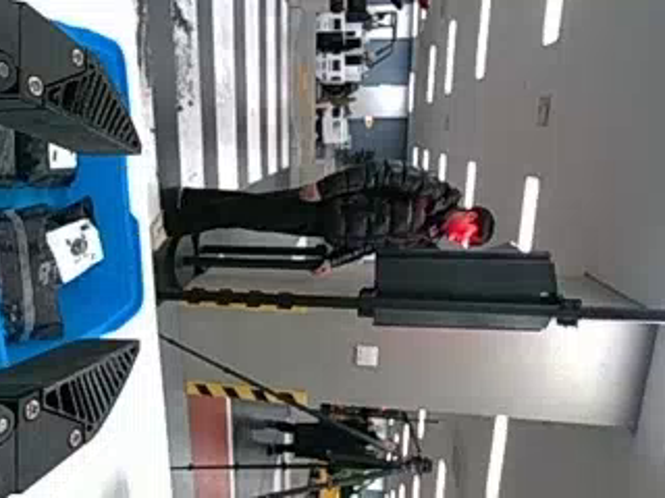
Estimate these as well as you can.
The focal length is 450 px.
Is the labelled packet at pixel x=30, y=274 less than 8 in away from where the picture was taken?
no
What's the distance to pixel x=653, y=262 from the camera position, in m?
2.695 m
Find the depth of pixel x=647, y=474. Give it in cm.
260.4 cm
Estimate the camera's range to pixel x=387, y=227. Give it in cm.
245.2 cm
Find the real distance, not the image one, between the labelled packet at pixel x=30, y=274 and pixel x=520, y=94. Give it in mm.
5314 mm
